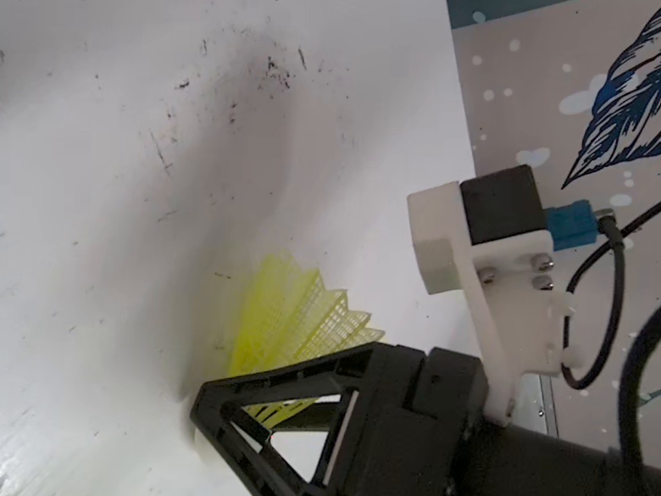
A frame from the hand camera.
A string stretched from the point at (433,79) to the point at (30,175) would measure 284 millimetres.
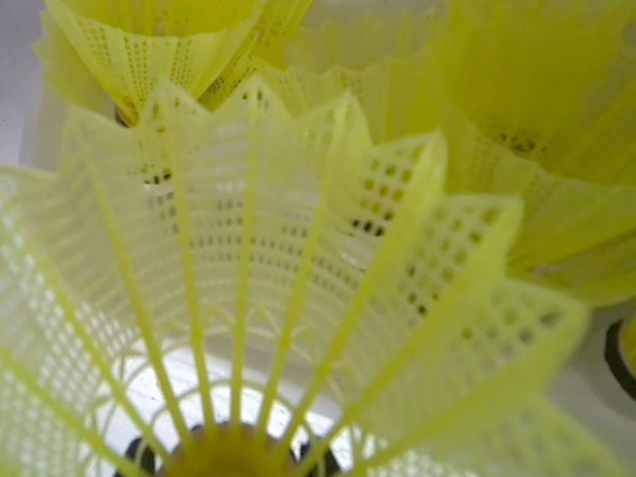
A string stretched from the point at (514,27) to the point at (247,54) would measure 81 millimetres.
